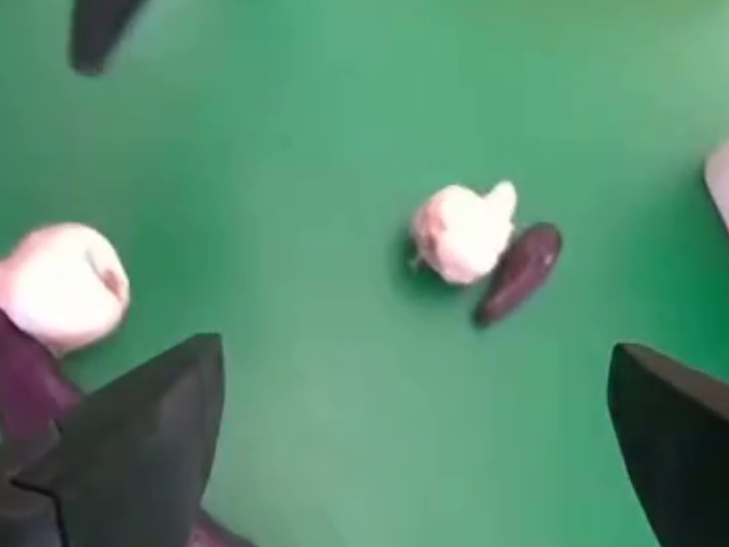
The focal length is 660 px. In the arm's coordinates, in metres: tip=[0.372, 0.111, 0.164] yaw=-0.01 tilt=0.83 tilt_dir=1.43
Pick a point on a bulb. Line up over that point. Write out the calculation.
Bulb: at (54, 280)
Going straight down, the gripper lands at: (326, 487)
Error right in the picture: about -0.102 m
Error up in the picture: about 0.059 m
Picture right, in the arm's axes = (cos(yaw), sin(yaw)) = (cos(-0.01), sin(-0.01)) = (1.000, -0.010)
Picture up, in the arm's axes = (-sin(yaw), cos(yaw)) = (0.010, 1.000)
Move = error right * picture right + error up * picture up = -0.102 * (1.000, -0.010) + 0.059 * (0.010, 1.000) = (-0.101, 0.060) m
Target = tip + move = (0.372, 0.111) + (-0.101, 0.060) = (0.271, 0.171) m
Distance to move = sqrt((-0.101)^2 + 0.060^2) = 0.117 m
Lined up before the move (within 0.02 m)? 0.117 >= 0.02, so no
